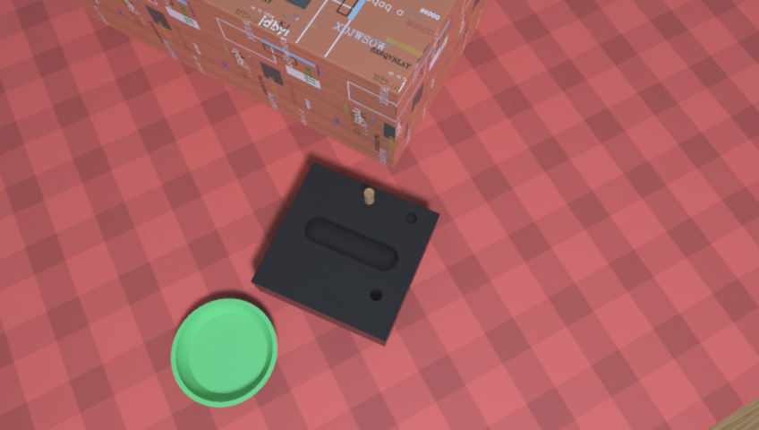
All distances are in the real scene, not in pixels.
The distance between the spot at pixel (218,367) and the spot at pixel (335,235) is 9.2 centimetres.
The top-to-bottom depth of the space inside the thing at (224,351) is 0.8 centimetres.
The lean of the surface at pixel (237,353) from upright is 90°.
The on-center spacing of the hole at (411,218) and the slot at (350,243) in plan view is 3.5 centimetres.
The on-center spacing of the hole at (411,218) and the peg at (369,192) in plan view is 2.5 centimetres.
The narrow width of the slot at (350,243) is 1.5 centimetres.
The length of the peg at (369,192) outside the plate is 1.0 centimetres.
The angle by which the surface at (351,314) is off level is 0°.
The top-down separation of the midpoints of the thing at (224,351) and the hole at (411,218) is 11.8 centimetres.
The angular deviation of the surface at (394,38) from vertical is 90°.
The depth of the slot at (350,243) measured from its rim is 0.8 centimetres.
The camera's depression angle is 71°.
